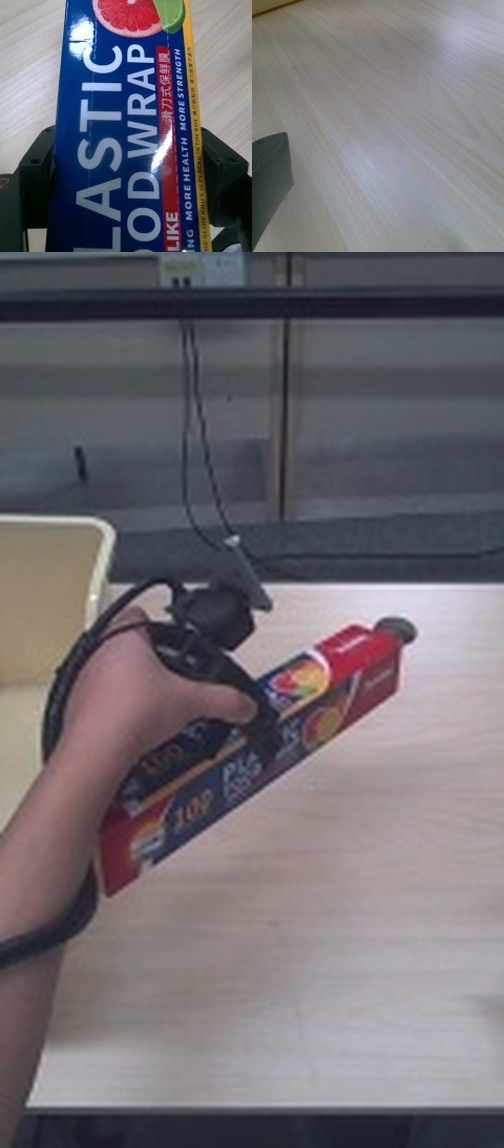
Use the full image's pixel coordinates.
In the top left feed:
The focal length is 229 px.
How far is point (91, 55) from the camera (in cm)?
9.9
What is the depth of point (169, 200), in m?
0.08
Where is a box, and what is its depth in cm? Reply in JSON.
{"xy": [125, 105], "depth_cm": 9.1}
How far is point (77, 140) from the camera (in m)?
0.09
